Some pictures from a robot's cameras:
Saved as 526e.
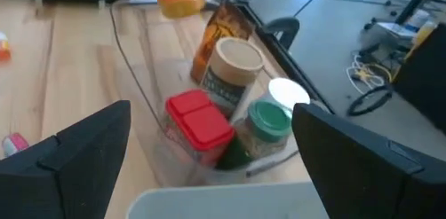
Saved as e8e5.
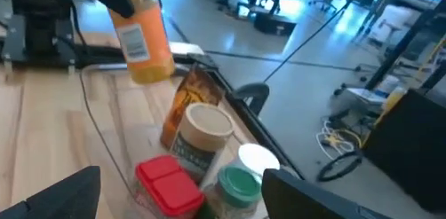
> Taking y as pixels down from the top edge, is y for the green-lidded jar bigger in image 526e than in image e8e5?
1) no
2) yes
1
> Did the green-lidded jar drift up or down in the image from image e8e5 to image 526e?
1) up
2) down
1
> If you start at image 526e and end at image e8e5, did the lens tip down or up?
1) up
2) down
1
